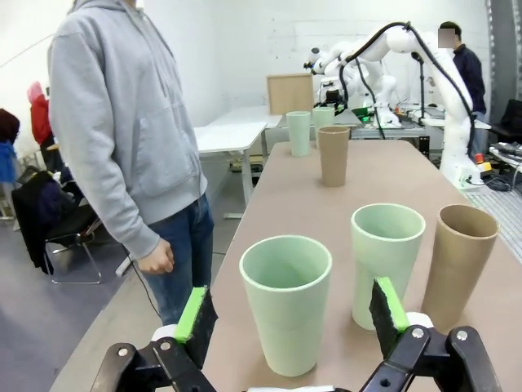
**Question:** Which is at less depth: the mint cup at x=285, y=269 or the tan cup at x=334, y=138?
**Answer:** The mint cup.

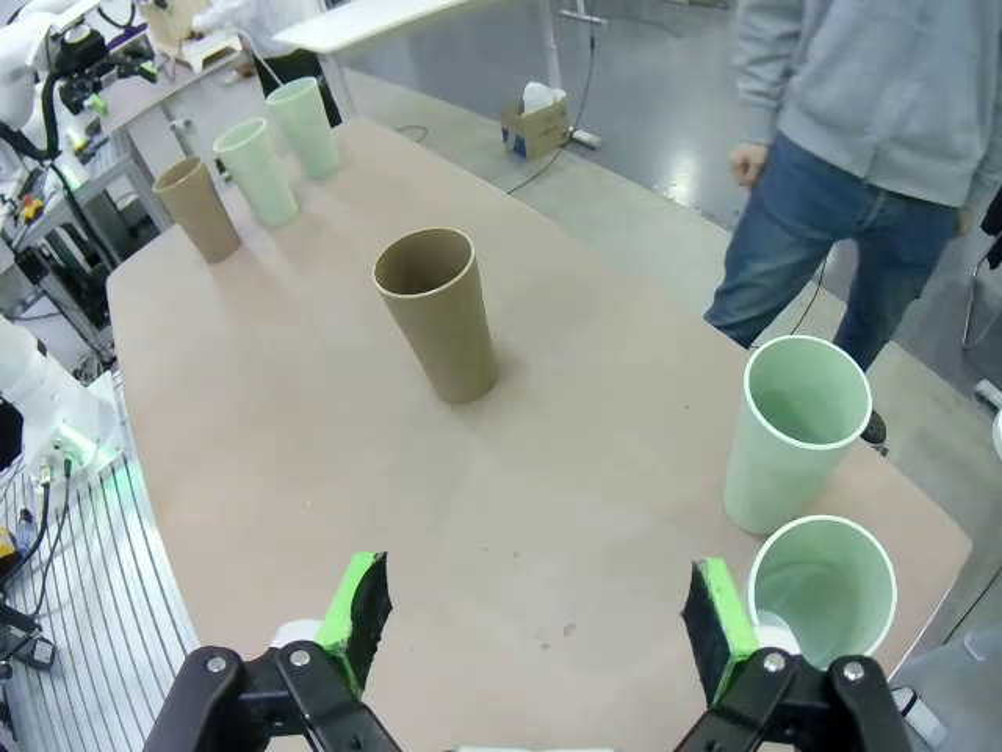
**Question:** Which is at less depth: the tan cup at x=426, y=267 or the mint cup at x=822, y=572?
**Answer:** The mint cup.

